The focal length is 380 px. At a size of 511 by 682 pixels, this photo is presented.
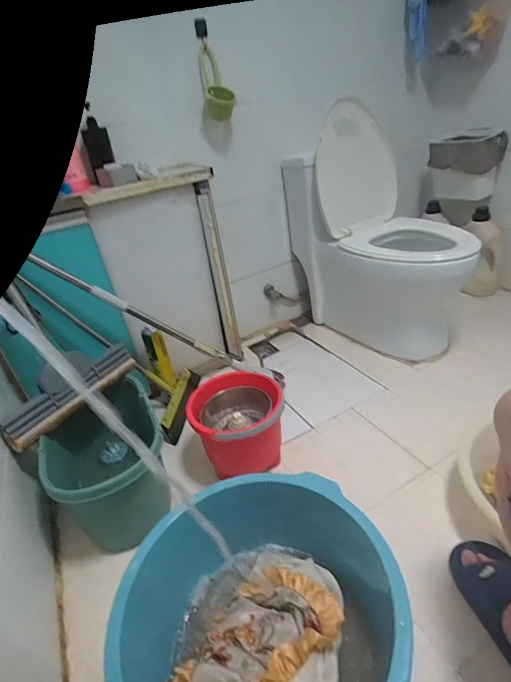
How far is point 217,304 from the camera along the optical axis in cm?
128.7

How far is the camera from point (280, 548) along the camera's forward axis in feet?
2.359

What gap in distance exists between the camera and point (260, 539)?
0.723m

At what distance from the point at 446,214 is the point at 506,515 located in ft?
4.495

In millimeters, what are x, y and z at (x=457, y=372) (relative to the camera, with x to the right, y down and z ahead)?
(672, 104, 1250)

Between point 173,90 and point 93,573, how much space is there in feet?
4.097

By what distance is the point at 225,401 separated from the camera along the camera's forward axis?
3.343 feet

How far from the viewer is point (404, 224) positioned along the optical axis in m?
1.255

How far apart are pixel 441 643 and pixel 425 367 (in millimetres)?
796

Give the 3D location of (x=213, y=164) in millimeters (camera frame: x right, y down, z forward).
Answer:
(-142, -596, 1265)

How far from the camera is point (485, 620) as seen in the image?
636 mm

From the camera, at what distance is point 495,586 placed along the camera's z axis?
2.097ft

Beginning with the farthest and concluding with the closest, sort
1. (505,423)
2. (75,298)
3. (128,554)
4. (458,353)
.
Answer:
(458,353) → (75,298) → (128,554) → (505,423)

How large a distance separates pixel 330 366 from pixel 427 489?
528mm

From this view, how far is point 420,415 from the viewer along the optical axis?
3.781 ft

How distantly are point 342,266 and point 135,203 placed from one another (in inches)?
26.23

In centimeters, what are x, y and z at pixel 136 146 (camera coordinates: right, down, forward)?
(-39.1, -63.9, 123.2)

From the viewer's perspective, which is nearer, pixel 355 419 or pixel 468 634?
pixel 468 634

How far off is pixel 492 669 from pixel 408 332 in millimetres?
893

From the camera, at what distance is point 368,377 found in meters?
1.284

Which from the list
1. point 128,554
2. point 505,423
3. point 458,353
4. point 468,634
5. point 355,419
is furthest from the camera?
point 458,353

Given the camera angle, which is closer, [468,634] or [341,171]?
[468,634]

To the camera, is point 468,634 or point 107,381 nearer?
point 468,634
